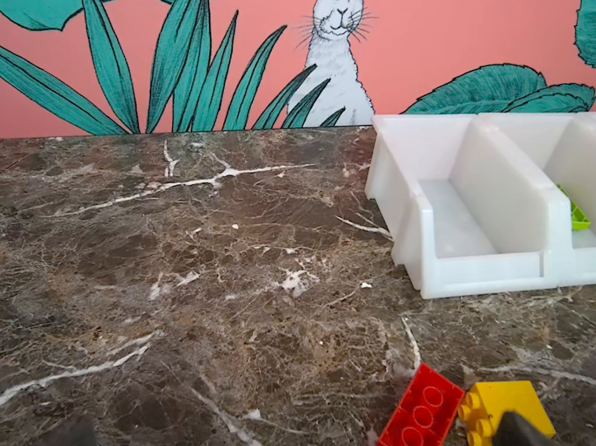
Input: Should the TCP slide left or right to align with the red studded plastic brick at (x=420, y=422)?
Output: Easy: right.
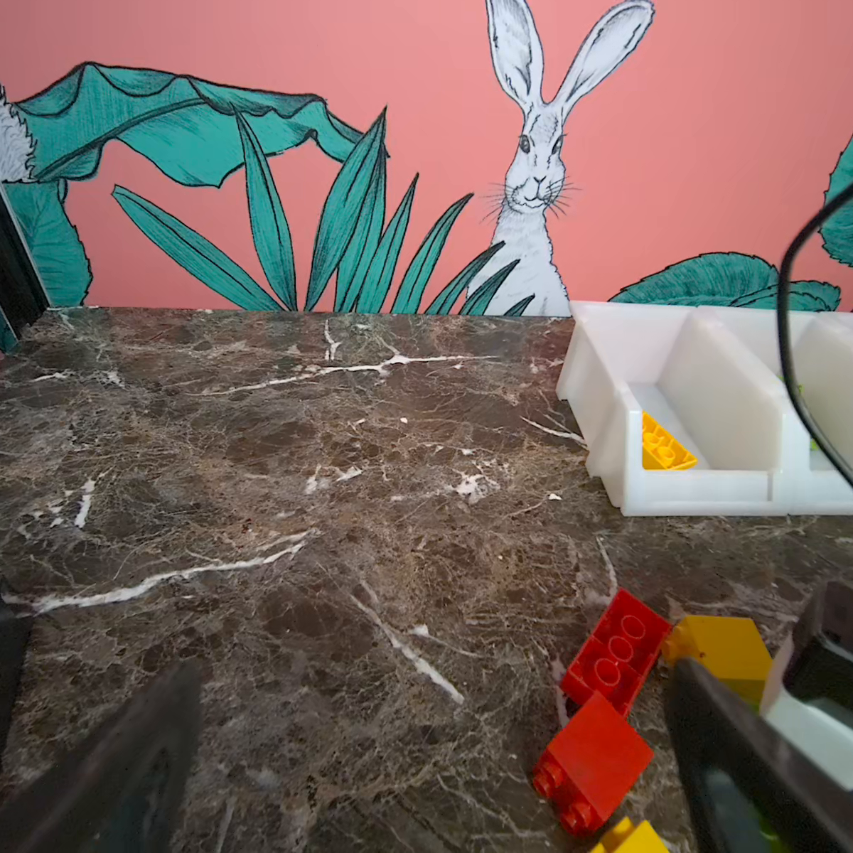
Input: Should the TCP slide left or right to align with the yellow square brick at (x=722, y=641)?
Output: Easy: right.
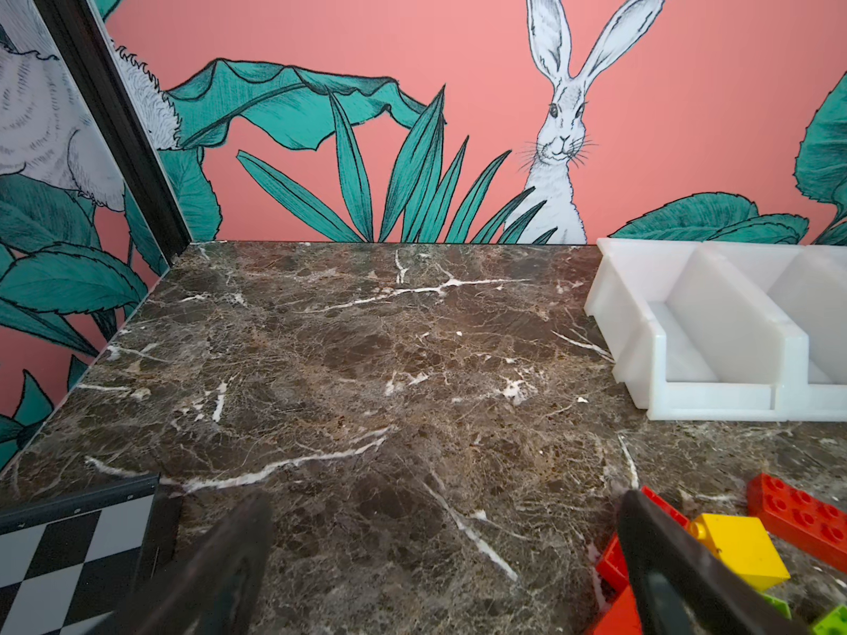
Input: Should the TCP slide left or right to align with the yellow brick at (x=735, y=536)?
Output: Easy: right.
